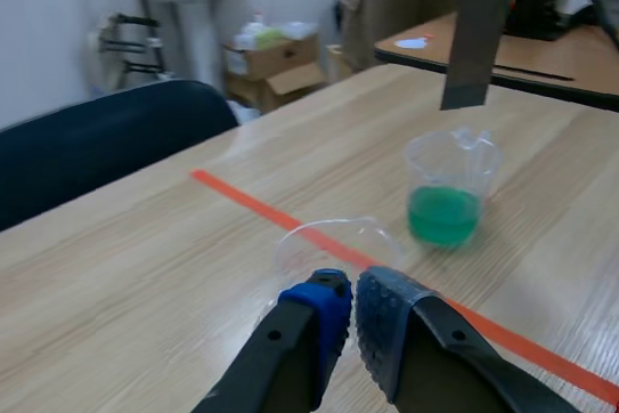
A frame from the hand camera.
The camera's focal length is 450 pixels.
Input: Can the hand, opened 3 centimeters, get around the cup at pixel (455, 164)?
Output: nope
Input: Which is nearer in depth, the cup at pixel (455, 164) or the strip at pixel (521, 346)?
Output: strip
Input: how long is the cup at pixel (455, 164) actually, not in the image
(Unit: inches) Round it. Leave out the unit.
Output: 5
